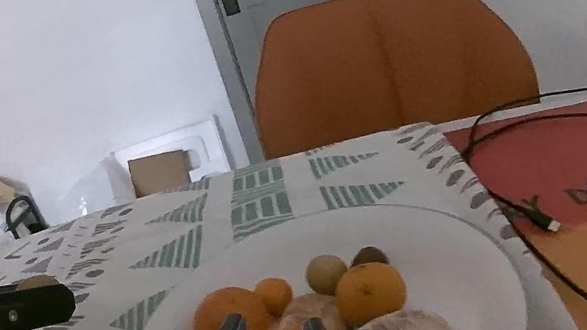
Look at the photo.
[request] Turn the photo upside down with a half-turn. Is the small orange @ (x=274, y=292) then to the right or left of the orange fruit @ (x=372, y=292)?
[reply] right
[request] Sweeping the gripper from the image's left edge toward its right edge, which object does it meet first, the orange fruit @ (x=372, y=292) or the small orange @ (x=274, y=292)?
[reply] the small orange
